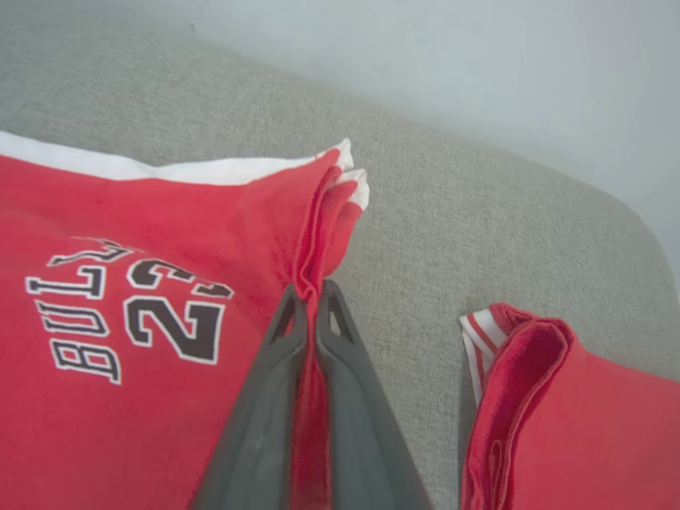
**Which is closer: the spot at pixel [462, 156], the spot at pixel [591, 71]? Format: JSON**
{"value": "spot at pixel [462, 156]"}

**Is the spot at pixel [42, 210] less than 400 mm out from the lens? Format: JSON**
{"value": true}

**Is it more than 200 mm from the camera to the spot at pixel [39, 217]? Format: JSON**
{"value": false}

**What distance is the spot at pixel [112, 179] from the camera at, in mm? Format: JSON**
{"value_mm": 168}

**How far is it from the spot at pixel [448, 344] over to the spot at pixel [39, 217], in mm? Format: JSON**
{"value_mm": 209}

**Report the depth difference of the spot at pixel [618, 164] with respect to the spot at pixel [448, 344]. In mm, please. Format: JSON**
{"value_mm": 227}

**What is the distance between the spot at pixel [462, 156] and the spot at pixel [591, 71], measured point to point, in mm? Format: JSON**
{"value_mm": 189}

